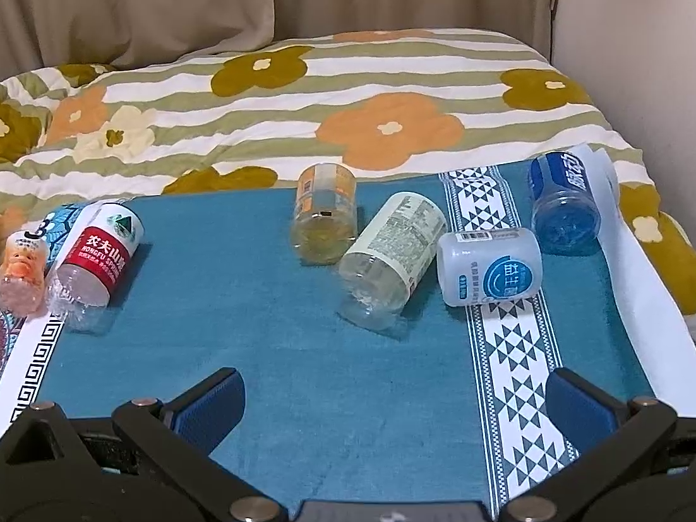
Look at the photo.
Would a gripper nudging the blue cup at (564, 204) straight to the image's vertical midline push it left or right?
left
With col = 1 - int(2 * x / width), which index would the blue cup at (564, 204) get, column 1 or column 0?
column 0
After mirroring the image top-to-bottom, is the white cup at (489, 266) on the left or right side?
right
